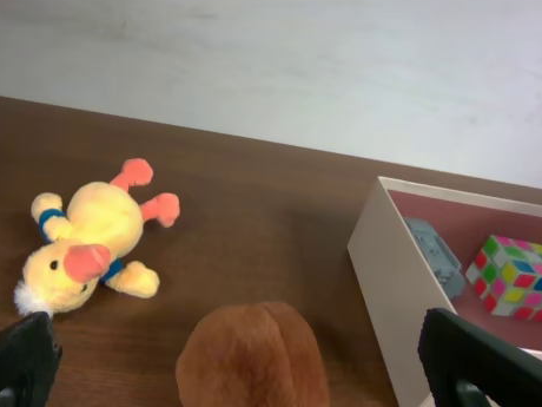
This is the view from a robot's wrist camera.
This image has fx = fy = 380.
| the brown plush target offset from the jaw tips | 0.4 centimeters to the right, 8.4 centimeters down, 6.2 centimeters forward. |
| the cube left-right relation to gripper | Right. |
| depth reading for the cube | 34.5 centimeters. |
